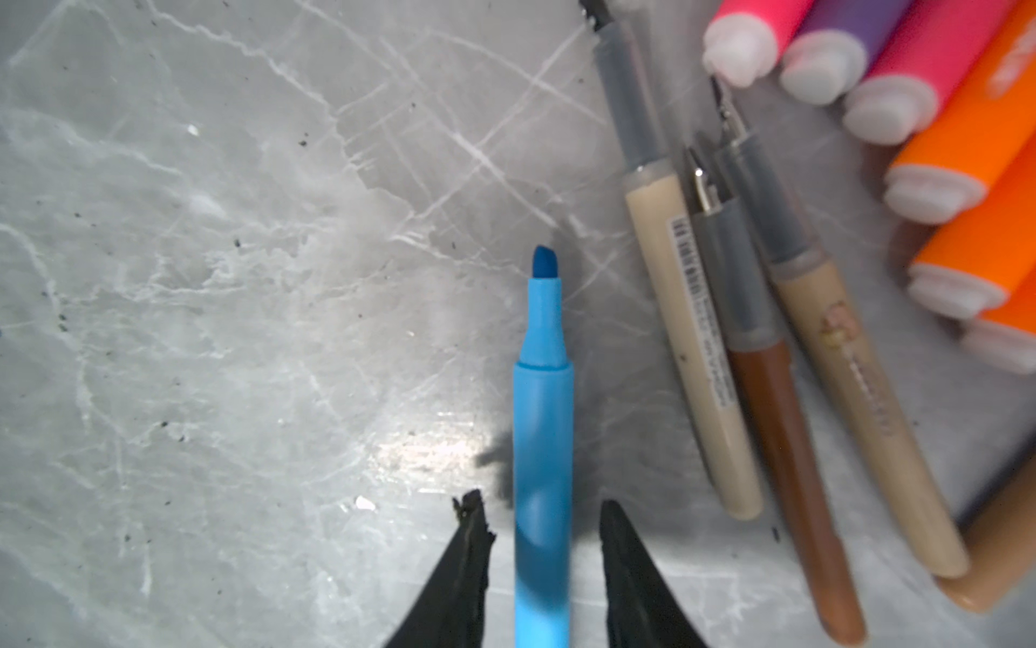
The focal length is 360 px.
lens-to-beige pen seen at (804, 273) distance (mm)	80
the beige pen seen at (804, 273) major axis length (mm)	125
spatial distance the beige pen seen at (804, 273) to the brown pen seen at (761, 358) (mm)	20
